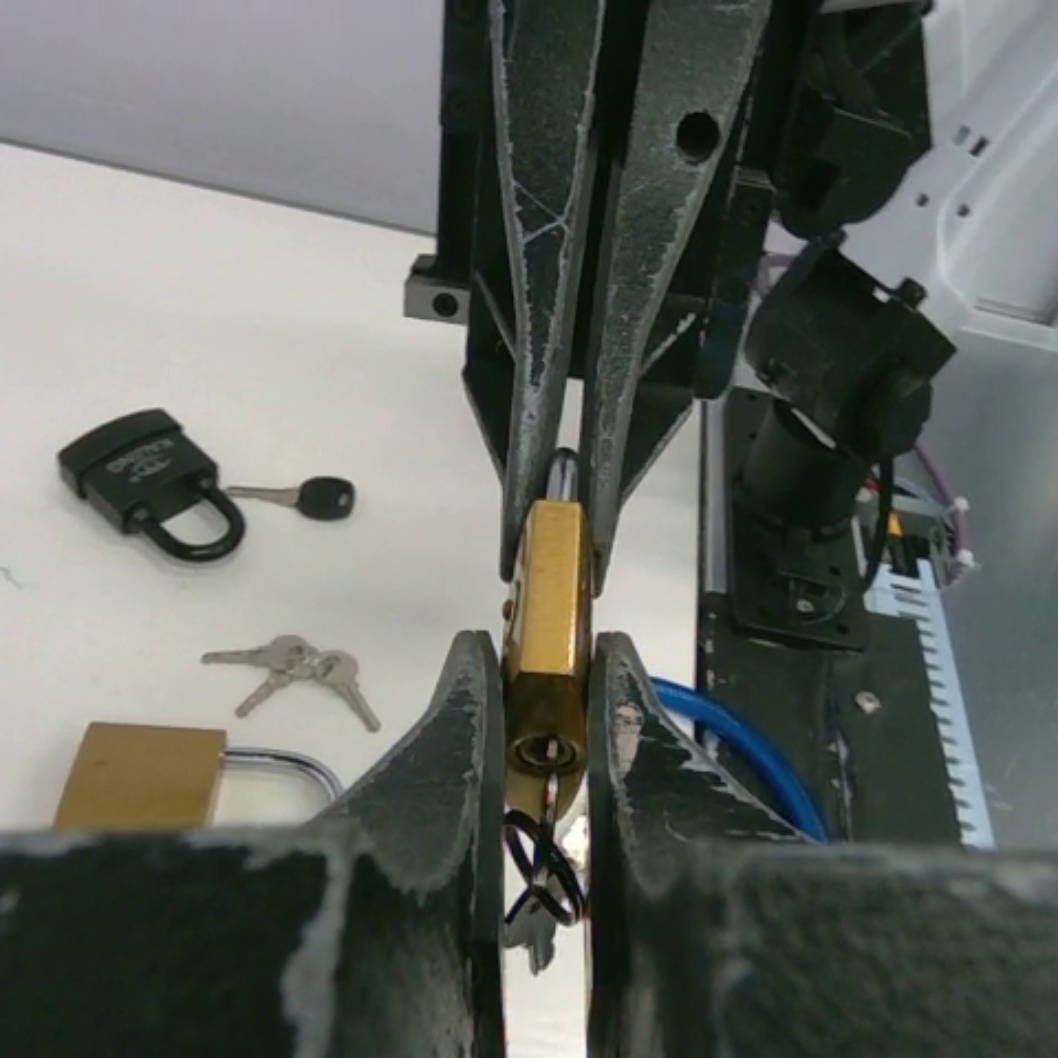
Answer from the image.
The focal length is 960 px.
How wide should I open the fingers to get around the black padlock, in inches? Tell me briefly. Something like 2.0 inches.
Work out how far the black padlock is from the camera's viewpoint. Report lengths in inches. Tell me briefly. Its depth is about 17.1 inches.
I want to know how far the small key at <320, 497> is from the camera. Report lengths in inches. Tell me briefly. Its depth is about 18.6 inches.
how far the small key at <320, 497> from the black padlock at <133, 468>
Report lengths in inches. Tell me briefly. roughly 3.4 inches
